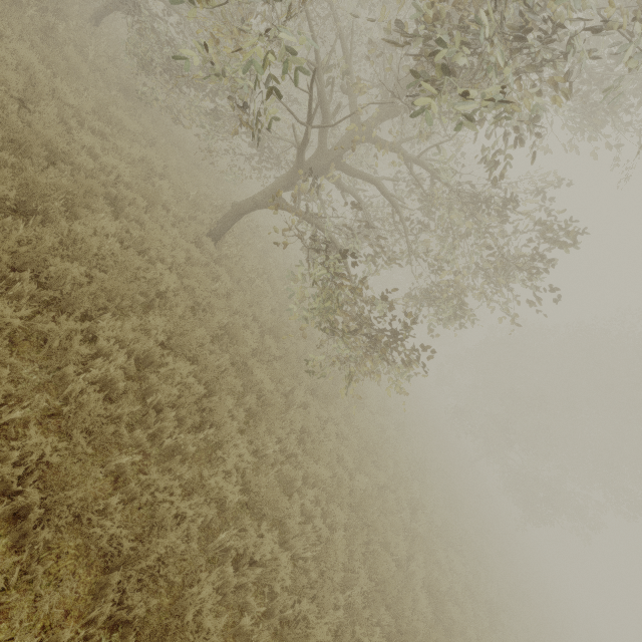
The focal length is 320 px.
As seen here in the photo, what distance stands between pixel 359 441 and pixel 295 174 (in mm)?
8452

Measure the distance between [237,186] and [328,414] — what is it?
11.8 metres

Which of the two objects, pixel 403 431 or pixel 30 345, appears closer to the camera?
pixel 30 345

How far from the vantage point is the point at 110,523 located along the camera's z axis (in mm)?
3176

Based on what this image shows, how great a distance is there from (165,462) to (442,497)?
48.4ft

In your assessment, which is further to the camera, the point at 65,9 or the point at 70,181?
the point at 65,9

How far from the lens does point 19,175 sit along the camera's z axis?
4.83 m

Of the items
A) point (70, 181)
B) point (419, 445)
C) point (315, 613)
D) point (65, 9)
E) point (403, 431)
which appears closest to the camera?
point (315, 613)

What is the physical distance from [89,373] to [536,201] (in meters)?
9.65

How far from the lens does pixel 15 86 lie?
232 inches

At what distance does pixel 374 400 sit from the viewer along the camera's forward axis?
45.4 feet

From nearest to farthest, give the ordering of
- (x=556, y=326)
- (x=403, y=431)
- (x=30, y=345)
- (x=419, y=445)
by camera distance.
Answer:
(x=30, y=345) → (x=403, y=431) → (x=419, y=445) → (x=556, y=326)

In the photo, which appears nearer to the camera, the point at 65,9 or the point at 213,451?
the point at 213,451

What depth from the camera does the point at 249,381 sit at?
23.4 ft

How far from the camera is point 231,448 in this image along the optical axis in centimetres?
551

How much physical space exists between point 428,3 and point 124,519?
23.0 ft

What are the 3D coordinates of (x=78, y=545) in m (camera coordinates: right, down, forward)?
(-2.50, 2.31, 3.31)

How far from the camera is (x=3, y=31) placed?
21.9ft

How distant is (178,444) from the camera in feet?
15.5

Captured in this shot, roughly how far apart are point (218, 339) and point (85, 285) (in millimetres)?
3058

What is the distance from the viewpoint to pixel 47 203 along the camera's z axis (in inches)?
187

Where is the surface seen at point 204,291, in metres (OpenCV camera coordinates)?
(-2.73, -0.69, 7.49)

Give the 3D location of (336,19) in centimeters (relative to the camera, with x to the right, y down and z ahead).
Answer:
(40, -766, 816)
